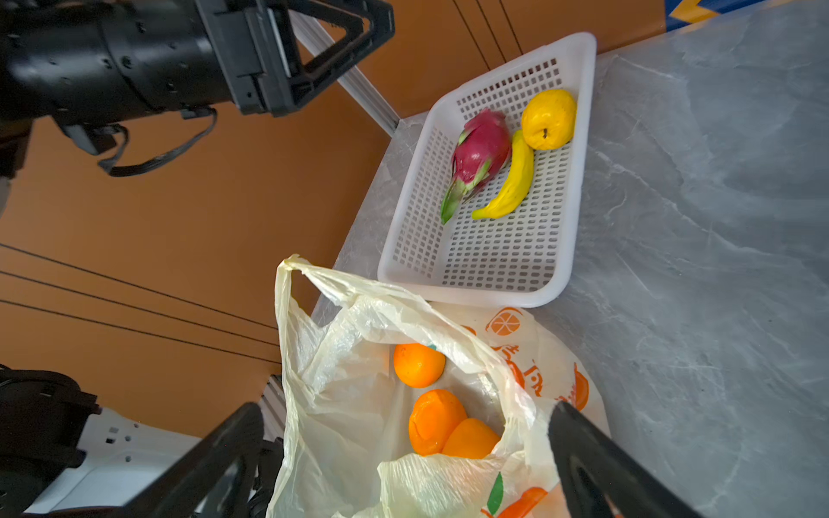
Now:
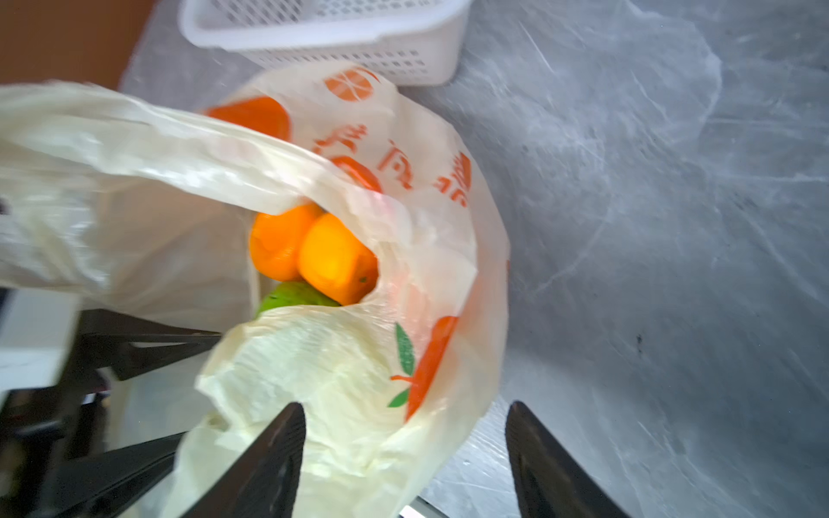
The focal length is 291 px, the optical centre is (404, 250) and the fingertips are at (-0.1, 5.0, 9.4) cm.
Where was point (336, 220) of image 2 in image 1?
[473, 422]
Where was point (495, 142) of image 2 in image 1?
[605, 354]
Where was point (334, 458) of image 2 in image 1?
out of view
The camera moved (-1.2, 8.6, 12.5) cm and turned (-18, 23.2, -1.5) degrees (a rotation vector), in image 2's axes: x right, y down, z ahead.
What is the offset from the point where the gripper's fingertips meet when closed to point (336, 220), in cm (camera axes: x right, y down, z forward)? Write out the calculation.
Match in image 1: (473, 422)
Lens distortion: small, but non-square pixels can throw off triangulation
Estimated depth: about 22.2 cm
Right of the camera = (x - centre x) * depth / focal length = (336 - 404) * 22.2 / 291 = -5.2 cm
Down from the camera = (y - centre y) * depth / focal length = (220 - 250) * 22.2 / 291 = -2.3 cm
From the fingertips = (right, down, depth) - fingertips = (-5.2, -2.3, 22.2) - (-0.1, 5.0, 9.4) = (-5.1, -7.3, 12.8) cm
If I closed now, would that point be between the fingertips? no
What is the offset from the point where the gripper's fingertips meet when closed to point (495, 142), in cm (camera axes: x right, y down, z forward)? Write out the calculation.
Match in image 1: (605, 354)
Lens distortion: small, but non-square pixels can throw off triangulation
Estimated depth: about 25.8 cm
Right of the camera: about 8.0 cm
Down from the camera: about -9.0 cm
From the fingertips = (right, down, depth) - fingertips = (8.0, -9.0, 25.8) - (-0.1, 5.0, 9.4) = (8.1, -14.0, 16.4) cm
If I closed now, would that point be between the fingertips? no
